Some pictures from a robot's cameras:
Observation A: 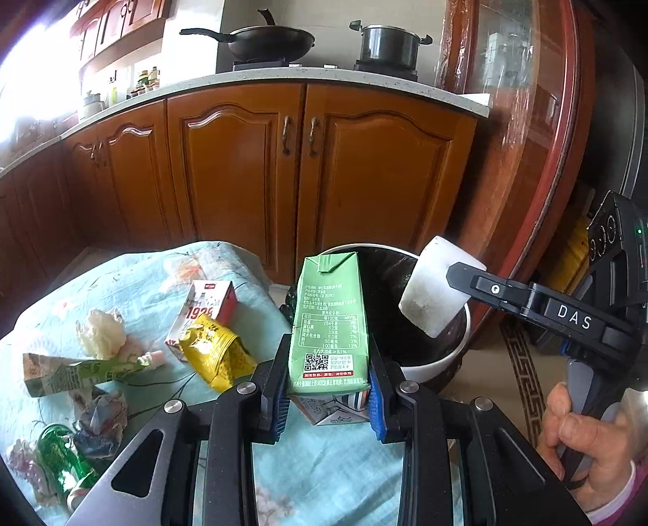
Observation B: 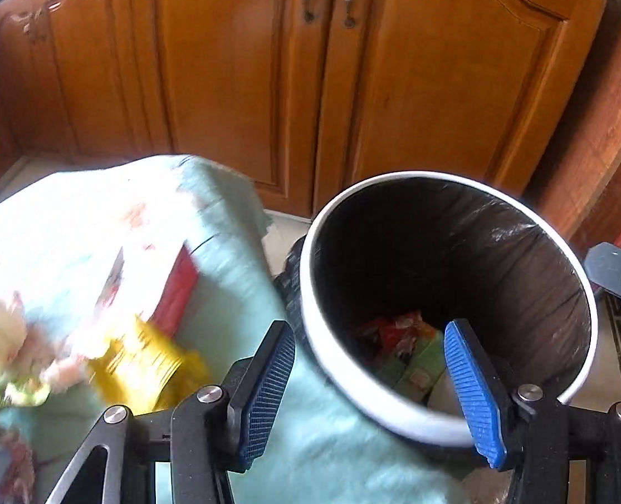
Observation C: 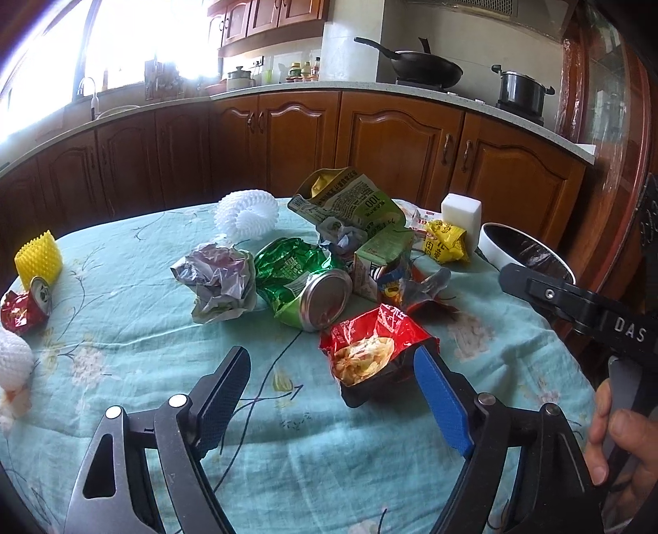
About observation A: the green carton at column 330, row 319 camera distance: 0.121 m
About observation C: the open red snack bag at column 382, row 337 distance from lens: 0.152 m
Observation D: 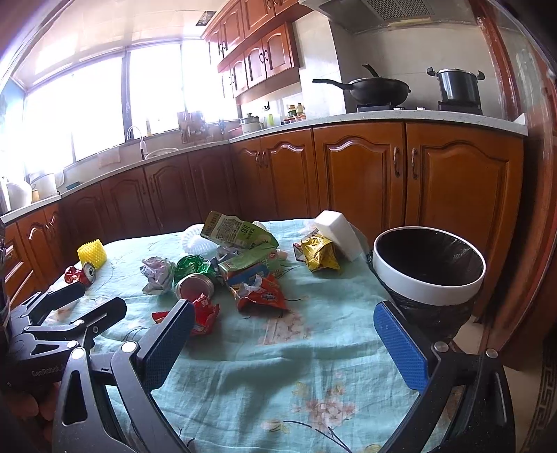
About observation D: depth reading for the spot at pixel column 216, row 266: 0.309 m
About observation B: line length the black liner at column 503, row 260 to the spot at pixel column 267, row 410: 0.233 m
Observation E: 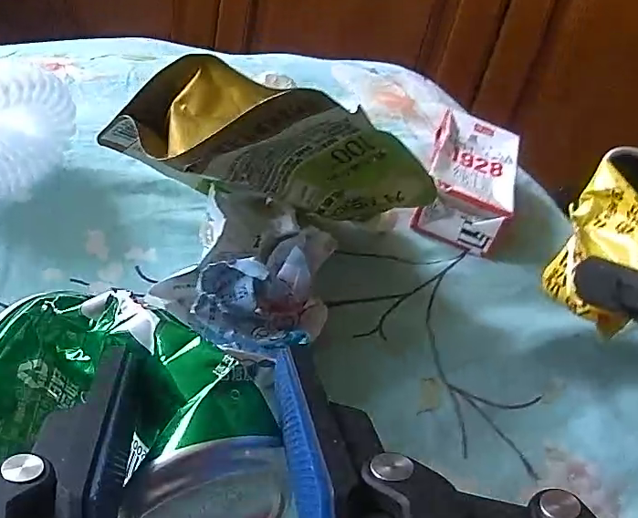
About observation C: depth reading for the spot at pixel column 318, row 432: 0.132 m
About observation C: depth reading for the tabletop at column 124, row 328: 0.169 m
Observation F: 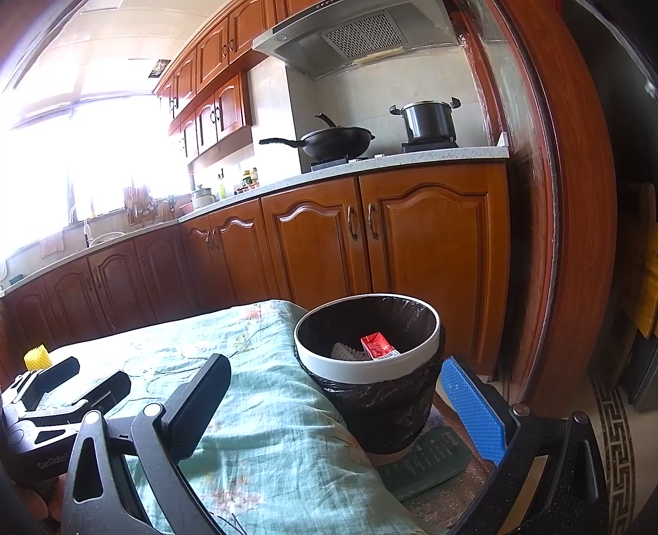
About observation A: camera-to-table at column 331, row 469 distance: 0.145 m
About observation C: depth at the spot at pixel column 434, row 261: 0.309 m
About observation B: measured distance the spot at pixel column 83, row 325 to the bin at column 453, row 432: 0.216 m
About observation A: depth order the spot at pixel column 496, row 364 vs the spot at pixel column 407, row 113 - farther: the spot at pixel column 496, row 364
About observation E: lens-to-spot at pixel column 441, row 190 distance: 0.273 m
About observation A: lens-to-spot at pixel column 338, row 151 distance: 0.586 m
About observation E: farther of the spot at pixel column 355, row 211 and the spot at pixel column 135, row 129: the spot at pixel column 355, row 211
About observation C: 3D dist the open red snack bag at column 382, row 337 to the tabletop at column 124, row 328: 0.213 m
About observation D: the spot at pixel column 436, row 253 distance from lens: 0.333 m
